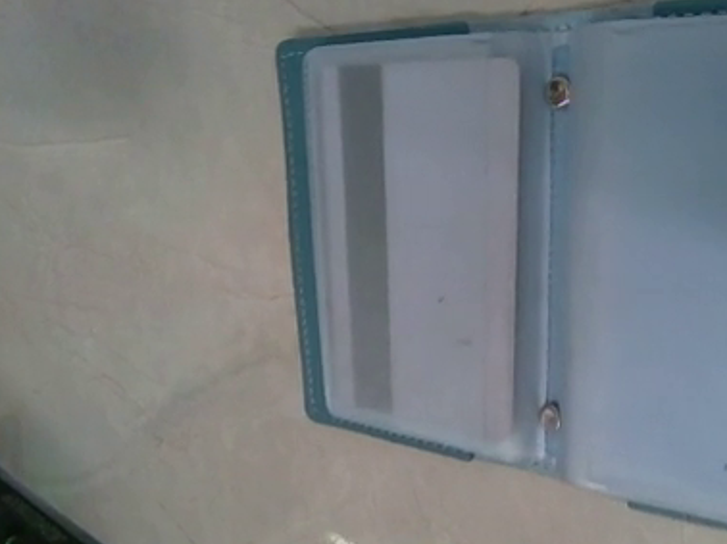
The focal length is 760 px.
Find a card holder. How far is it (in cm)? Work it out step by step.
Position in the image: (643, 239)
Edge pixels: (651, 6), (686, 518)
Size in the image = √((686 - 651)² + (518 - 6)²) = 513 px
Real size ≈ 10.2 cm
Distance from the camera = focal length × real size / size in the image = 760 × 10.2 / 513 = 15.1 cm
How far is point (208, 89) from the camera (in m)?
0.217
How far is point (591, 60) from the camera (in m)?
0.147
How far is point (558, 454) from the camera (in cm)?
17.4
